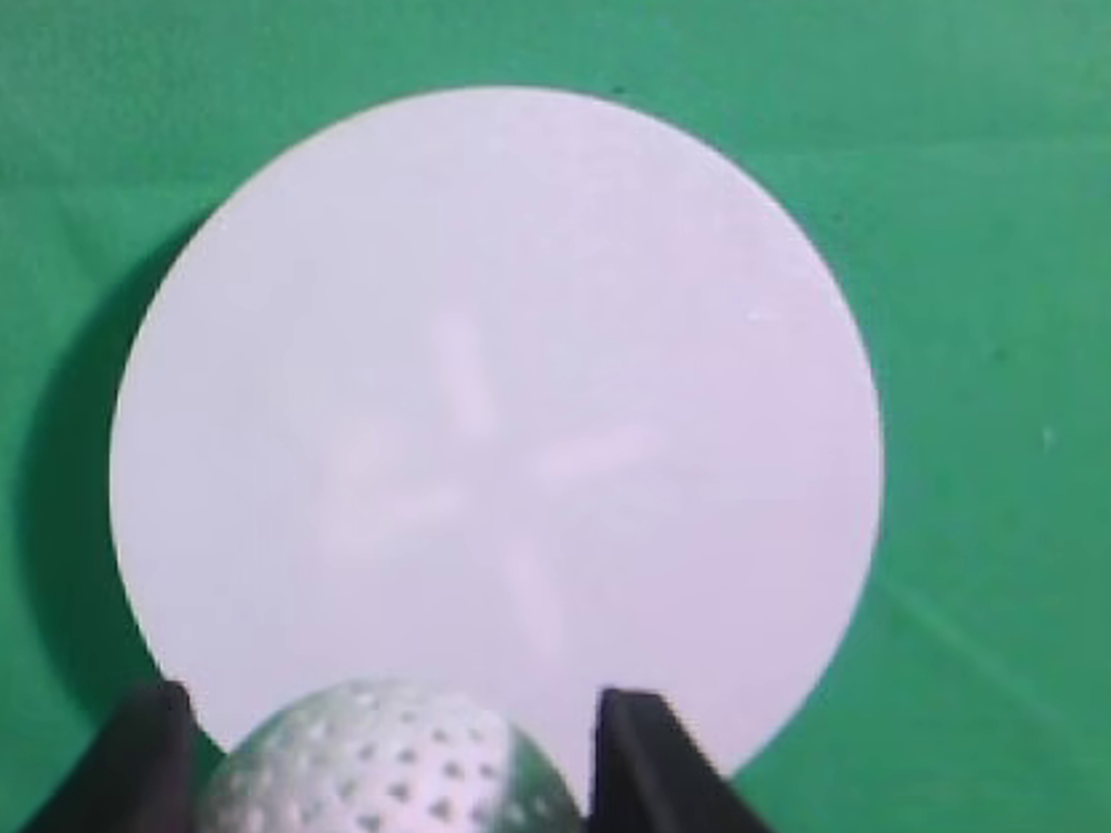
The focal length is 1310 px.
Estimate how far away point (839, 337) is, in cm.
20.3
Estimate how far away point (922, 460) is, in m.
0.207
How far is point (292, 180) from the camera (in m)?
0.203
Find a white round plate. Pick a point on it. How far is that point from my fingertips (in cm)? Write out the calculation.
Where the fingertips would meet: pixel (404, 798), depth ≈ 12.0 cm
White round plate: pixel (500, 401), depth ≈ 20.7 cm
Ahead = object depth − fingertip depth = 20.7 − 12.0 = 8.7 cm
Right of the fingertips ≈ 1.7 cm
Down from the fingertips ≈ -4.0 cm
Total distance = √(ahead² + right² + down²) = √(8.7² + 1.7² + (-4.0)²) = 9.7 cm
